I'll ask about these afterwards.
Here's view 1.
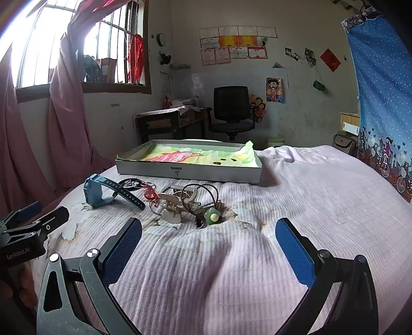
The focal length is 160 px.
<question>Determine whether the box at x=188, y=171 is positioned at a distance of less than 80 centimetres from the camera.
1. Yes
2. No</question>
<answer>1.</answer>
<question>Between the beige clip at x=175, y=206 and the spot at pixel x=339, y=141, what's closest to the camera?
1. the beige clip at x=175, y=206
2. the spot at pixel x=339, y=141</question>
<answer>1.</answer>
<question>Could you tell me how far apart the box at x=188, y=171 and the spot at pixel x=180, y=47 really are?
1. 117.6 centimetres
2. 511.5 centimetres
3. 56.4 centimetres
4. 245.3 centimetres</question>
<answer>4.</answer>
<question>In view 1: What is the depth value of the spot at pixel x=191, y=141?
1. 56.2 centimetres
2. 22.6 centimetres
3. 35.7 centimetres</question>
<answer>1.</answer>
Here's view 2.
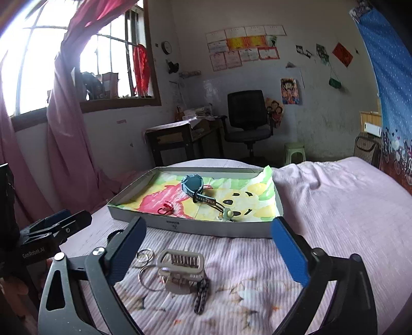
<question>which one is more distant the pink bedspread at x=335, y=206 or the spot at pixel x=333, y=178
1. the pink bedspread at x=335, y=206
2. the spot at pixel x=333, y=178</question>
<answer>2.</answer>
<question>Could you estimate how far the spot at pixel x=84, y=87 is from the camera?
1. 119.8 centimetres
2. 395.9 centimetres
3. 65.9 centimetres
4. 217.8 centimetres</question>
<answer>3.</answer>
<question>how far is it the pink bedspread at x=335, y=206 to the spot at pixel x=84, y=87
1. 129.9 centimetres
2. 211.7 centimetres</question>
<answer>1.</answer>
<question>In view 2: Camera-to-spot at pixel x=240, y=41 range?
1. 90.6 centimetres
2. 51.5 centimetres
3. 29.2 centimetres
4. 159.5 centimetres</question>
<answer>4.</answer>
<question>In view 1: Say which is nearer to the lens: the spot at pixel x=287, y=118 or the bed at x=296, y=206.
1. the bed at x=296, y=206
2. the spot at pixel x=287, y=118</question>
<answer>1.</answer>
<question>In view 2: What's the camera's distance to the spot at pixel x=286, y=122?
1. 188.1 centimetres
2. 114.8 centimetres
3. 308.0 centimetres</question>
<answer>1.</answer>
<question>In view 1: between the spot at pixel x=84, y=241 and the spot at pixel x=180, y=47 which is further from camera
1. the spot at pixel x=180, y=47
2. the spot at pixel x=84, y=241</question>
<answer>1.</answer>
